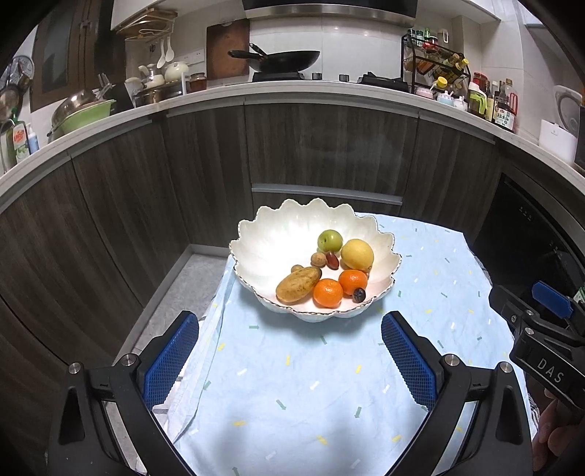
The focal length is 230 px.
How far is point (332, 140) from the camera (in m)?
0.682
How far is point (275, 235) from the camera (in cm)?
44.9
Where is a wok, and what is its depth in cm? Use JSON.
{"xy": [287, 62], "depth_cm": 67.8}
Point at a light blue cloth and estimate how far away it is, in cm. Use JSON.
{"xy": [287, 395], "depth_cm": 23.6}
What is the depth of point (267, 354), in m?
0.282
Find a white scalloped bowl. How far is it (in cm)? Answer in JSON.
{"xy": [279, 240], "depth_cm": 45.1}
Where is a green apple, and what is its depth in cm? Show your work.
Location: (329, 240)
Endpoints: (317, 241), (342, 241)
Apparent size = 342 − 317 = 25 px
True size ≈ 4.7 cm
Depth = focal length × true size / apparent size = 230 × 4.7 / 25 = 43.2 cm
